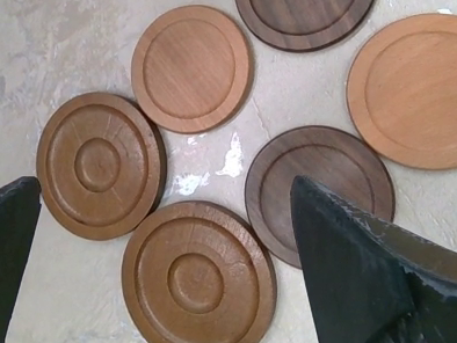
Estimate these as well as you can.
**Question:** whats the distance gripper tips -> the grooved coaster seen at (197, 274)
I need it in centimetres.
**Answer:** 17.8 cm

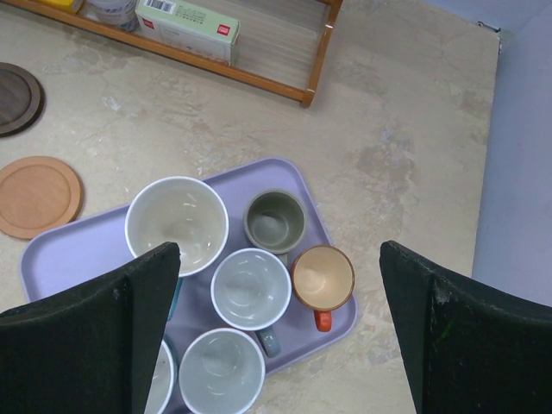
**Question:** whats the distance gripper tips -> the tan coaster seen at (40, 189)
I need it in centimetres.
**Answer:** 32.8 cm

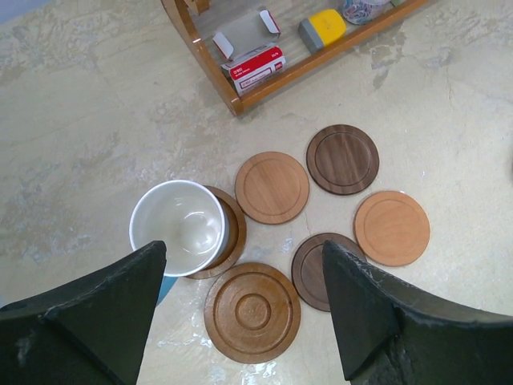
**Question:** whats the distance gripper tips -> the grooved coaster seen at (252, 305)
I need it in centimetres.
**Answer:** 23.1 cm

